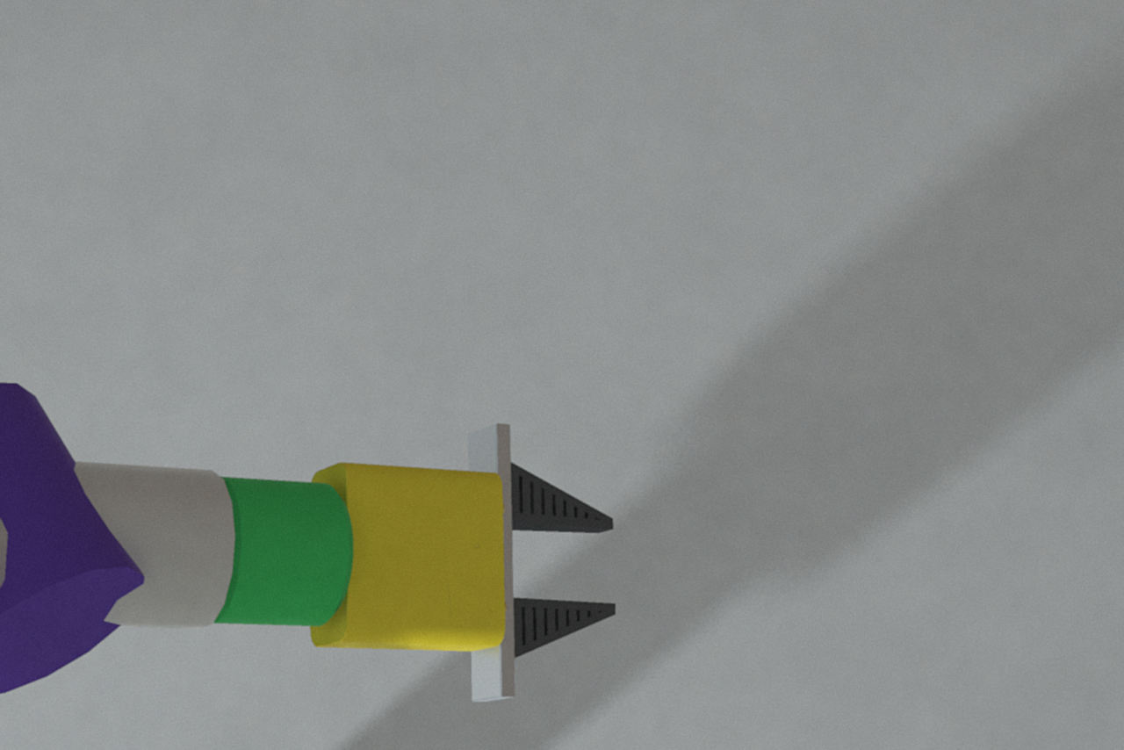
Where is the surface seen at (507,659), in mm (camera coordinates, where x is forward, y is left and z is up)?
(780, 18, -97)

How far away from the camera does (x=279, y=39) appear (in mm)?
1198

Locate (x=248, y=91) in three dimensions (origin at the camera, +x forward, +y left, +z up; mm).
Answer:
(1185, 162, 147)

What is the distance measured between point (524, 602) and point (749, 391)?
354 millimetres

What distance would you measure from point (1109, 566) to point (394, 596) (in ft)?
1.491

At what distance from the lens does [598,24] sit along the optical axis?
47.46 inches

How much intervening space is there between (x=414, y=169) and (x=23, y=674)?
0.502 m

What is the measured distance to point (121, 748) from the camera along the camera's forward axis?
104.1 cm

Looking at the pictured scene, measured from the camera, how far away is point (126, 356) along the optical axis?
1.122 metres

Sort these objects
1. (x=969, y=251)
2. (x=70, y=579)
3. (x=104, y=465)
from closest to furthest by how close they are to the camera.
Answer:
(x=70, y=579), (x=104, y=465), (x=969, y=251)

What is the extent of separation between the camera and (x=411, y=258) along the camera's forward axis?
114.6cm

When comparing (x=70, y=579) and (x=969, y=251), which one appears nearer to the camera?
(x=70, y=579)

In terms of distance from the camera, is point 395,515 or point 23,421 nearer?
point 23,421

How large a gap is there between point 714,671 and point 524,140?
29.7 centimetres

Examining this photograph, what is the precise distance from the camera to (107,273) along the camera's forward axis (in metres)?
1.140

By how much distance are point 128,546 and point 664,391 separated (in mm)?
453

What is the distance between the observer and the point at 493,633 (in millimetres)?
775

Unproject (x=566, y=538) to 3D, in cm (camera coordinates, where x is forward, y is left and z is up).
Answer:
(108.6, -0.2, -7.8)

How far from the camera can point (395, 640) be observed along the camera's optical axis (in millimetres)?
760

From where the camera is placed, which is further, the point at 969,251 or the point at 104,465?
the point at 969,251

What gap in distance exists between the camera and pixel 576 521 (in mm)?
809

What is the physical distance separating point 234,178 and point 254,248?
0.137 ft

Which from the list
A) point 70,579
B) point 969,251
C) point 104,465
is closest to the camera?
point 70,579
